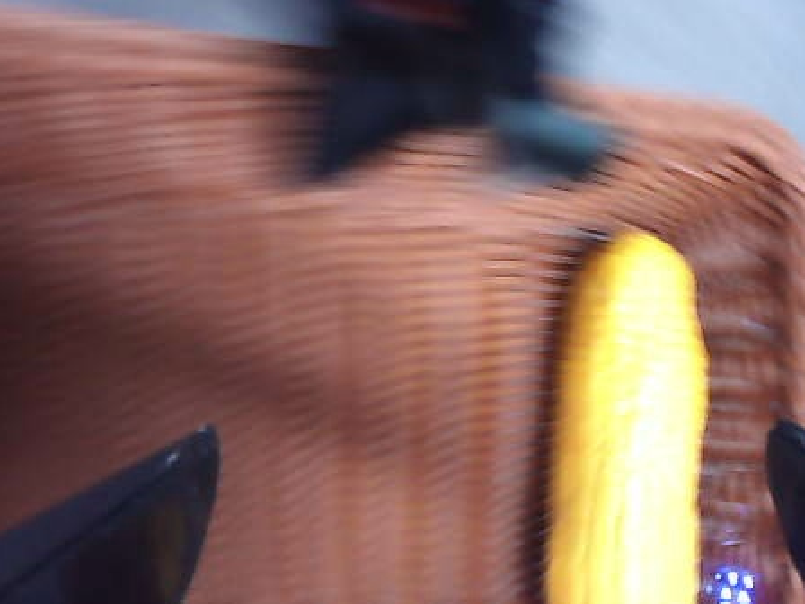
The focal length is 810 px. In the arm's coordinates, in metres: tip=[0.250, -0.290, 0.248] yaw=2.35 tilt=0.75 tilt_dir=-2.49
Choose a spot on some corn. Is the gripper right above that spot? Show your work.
Corn: at (626, 448)
Going straight down, the gripper lands at: (443, 538)
Gap right in the picture ≈ 0.058 m
Gap up in the picture ≈ 0.026 m
Picture right, in the arm's axes = (cos(yaw), sin(yaw)) = (cos(2.35), sin(2.35)) = (-0.703, 0.711)
Picture up, in the arm's axes = (-sin(yaw), cos(yaw)) = (-0.711, -0.703)
Move = gap right * picture right + gap up * picture up = 0.058 * (-0.703, 0.711) + 0.026 * (-0.711, -0.703) = (-0.059, 0.023) m
New position = tip + move = (0.250, -0.290) + (-0.059, 0.023) = (0.191, -0.267) m
Length of the move = sqrt((-0.059)^2 + 0.023^2) = 0.063 m
Lined up (within 0.02 m)? 0.063 >= 0.02, so no
